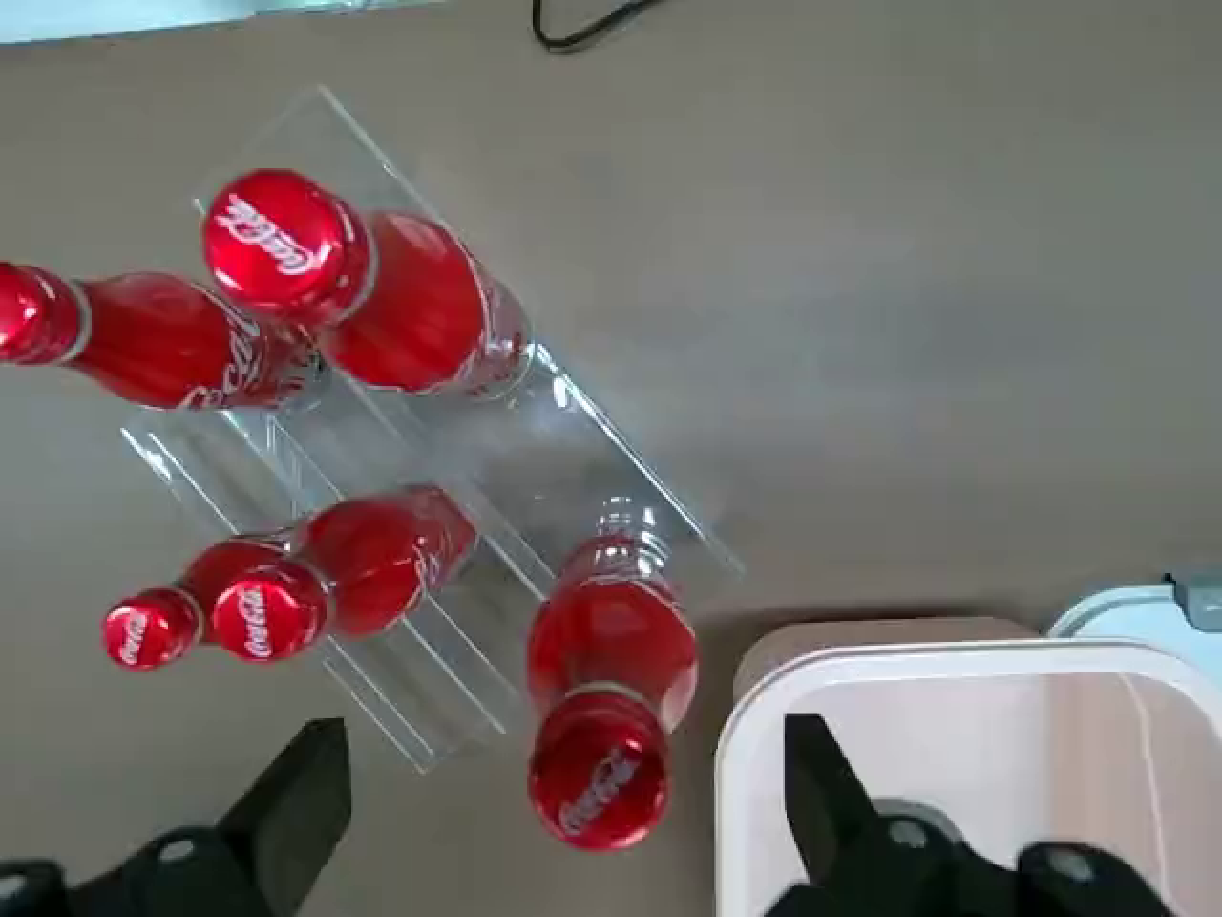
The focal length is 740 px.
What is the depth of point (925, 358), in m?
0.46
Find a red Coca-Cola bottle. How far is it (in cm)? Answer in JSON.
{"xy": [363, 562], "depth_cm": 25.8}
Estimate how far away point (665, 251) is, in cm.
46.2
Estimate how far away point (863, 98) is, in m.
0.45
